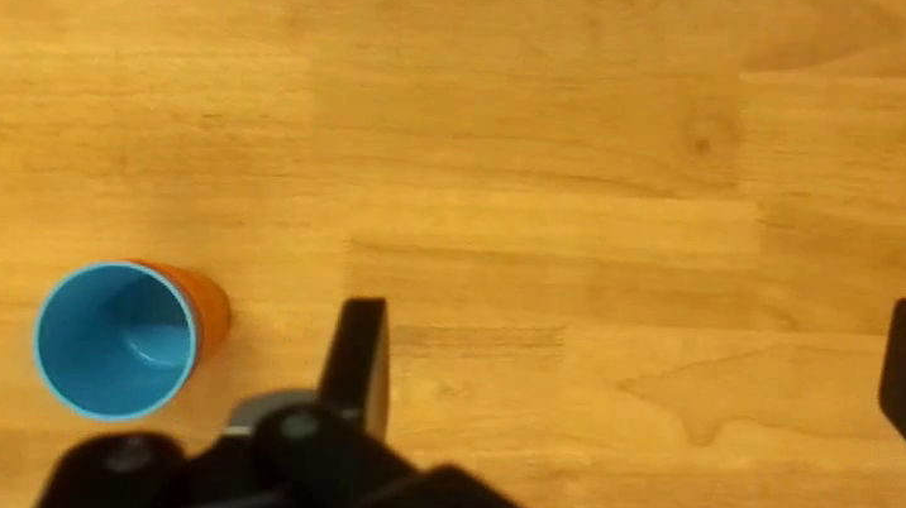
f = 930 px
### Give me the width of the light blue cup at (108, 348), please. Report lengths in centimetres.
Roughly 8.9 cm

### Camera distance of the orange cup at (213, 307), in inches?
Roughly 20.5 in

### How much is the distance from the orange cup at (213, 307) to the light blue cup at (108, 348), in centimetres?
Roughly 7.1 cm

